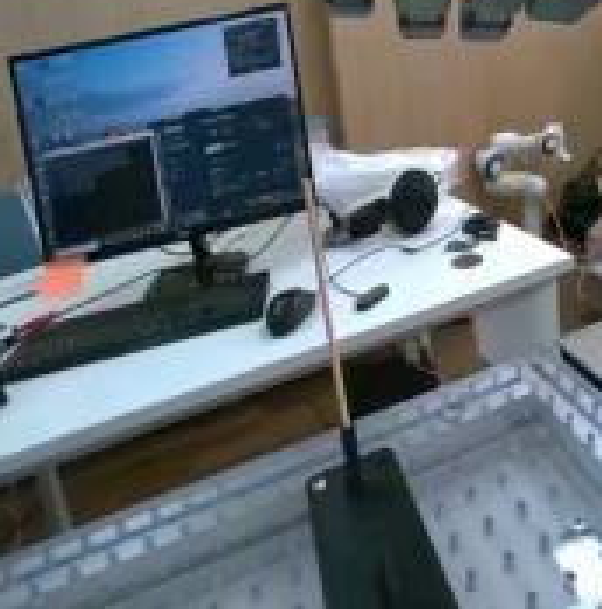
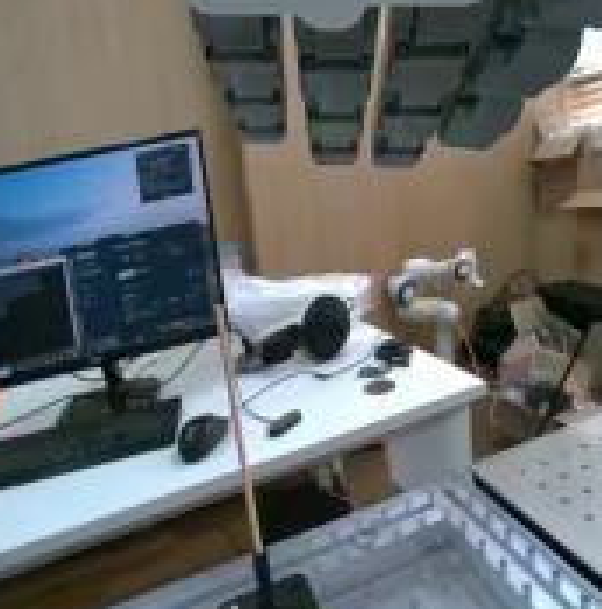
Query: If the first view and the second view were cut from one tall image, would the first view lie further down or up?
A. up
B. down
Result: B. down
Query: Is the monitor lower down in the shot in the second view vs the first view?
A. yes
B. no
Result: A. yes
